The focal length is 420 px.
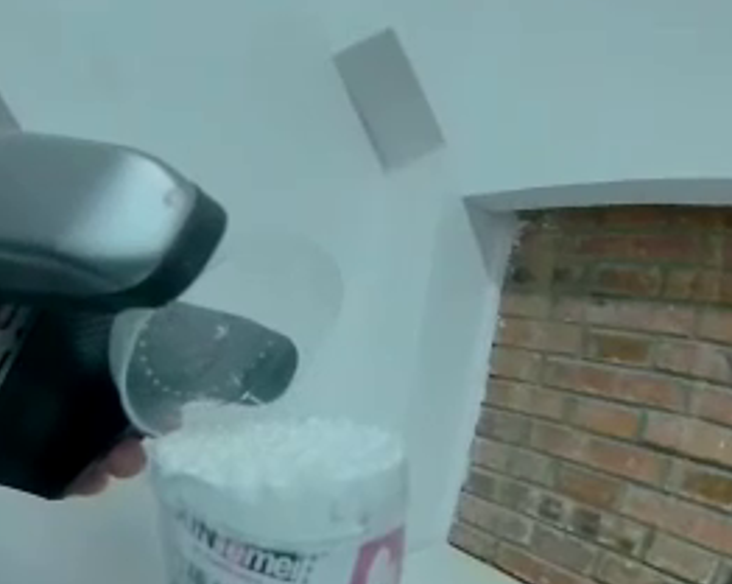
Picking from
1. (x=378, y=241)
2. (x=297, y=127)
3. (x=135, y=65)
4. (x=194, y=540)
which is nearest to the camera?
(x=194, y=540)

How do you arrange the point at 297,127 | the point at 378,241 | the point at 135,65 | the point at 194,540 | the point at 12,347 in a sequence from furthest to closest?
1. the point at 378,241
2. the point at 297,127
3. the point at 135,65
4. the point at 12,347
5. the point at 194,540

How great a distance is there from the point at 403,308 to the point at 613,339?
35.8 centimetres

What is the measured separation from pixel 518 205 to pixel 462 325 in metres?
0.24

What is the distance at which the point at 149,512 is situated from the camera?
20.85 inches

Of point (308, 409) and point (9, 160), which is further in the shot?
point (308, 409)

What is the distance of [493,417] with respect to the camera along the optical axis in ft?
2.58

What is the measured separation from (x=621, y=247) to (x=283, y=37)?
2.197 feet

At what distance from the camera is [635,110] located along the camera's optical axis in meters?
0.59

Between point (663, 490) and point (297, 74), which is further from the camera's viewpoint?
point (297, 74)

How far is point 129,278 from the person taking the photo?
0.06 m

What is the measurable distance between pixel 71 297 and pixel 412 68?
2.472ft

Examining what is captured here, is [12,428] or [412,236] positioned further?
[412,236]

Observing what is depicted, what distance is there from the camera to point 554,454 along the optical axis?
0.68 meters

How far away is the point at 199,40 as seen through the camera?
0.61 m

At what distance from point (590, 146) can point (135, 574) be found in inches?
38.31

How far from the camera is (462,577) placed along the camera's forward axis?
0.63 m

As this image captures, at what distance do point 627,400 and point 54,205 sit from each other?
0.77 m

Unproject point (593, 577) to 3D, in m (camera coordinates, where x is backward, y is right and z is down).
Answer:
(-0.564, 0.398, 0.439)

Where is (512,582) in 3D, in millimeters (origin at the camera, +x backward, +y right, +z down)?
(-631, 284, 499)

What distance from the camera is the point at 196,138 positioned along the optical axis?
2.004ft

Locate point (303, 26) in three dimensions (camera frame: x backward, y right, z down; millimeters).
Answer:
(-743, -98, -488)

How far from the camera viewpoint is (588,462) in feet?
2.10
